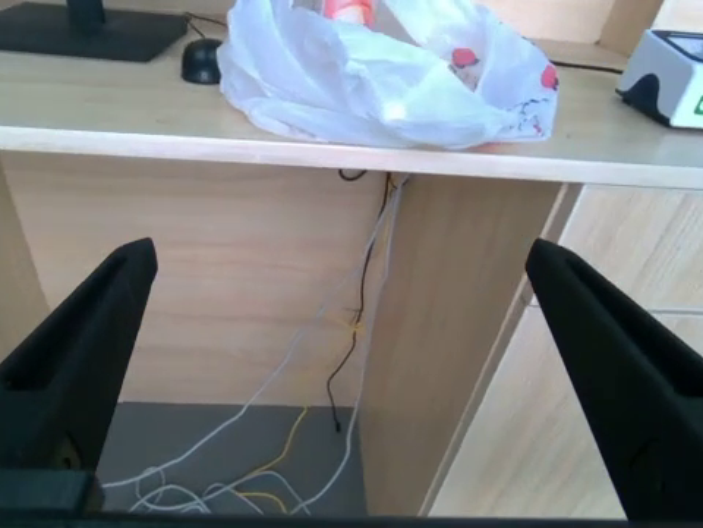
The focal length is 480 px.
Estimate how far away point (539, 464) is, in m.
0.613
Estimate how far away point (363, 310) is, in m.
0.996
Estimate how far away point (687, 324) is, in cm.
51.9
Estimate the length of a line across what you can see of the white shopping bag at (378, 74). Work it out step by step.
Physical size ~ 29.0 cm
Edges: (223, 74), (555, 74)
Apparent size = 555 - 223 = 332 px
